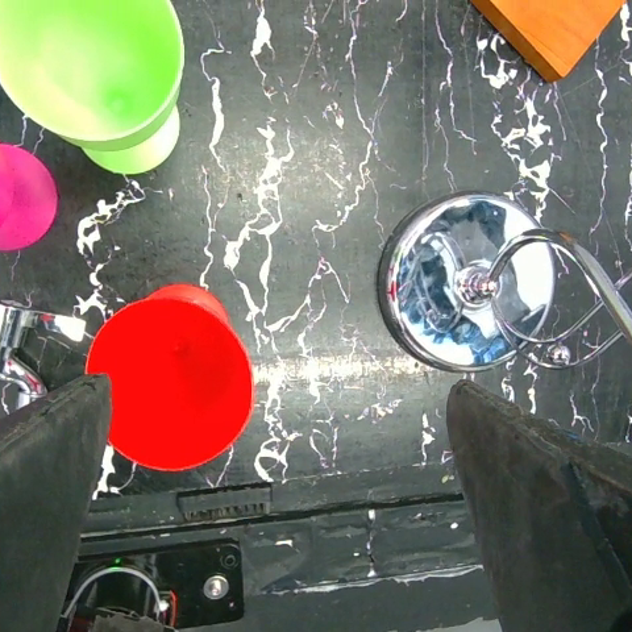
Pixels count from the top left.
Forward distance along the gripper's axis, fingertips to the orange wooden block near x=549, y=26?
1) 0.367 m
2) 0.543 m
1)
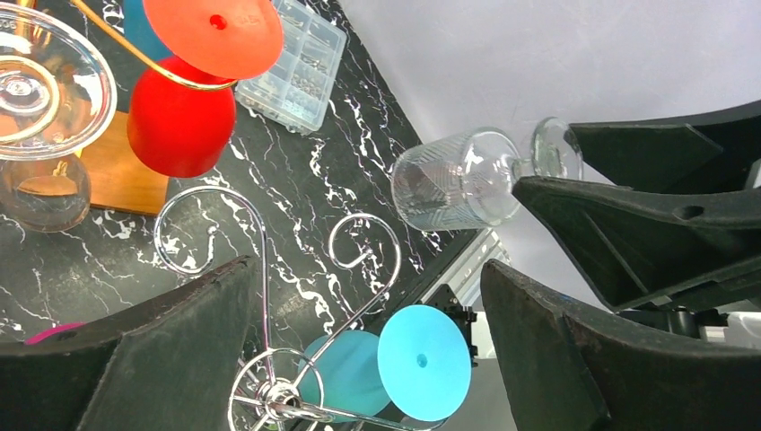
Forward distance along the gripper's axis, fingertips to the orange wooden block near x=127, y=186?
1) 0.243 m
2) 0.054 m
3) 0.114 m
1)
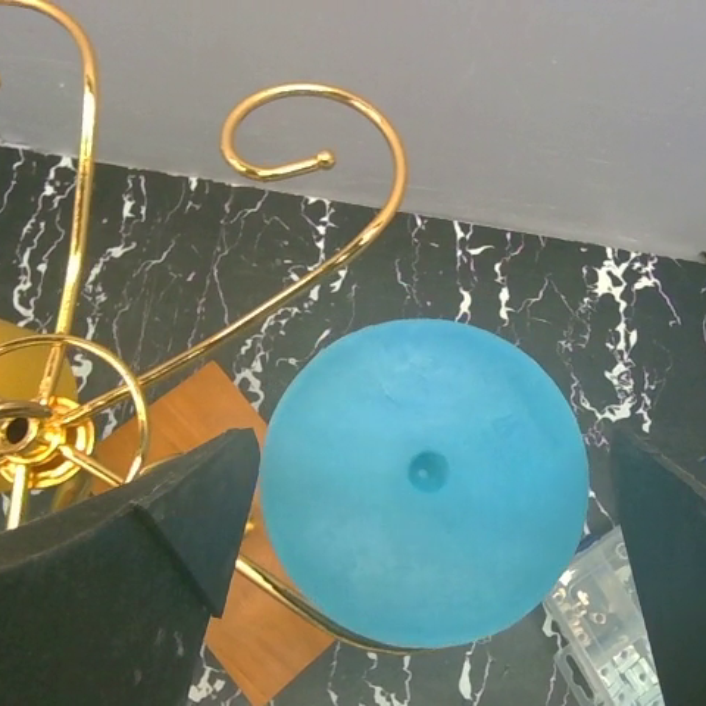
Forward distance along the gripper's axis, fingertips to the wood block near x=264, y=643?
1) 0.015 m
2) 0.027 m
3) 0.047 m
3)
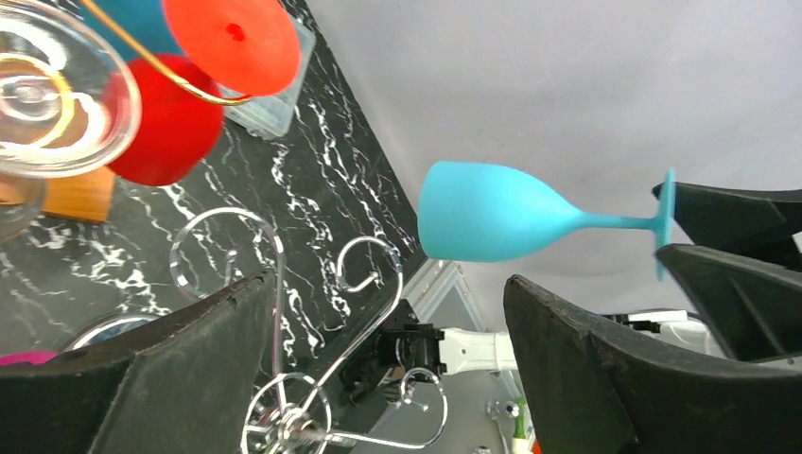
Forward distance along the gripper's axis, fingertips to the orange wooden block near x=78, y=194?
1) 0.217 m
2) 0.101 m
1)
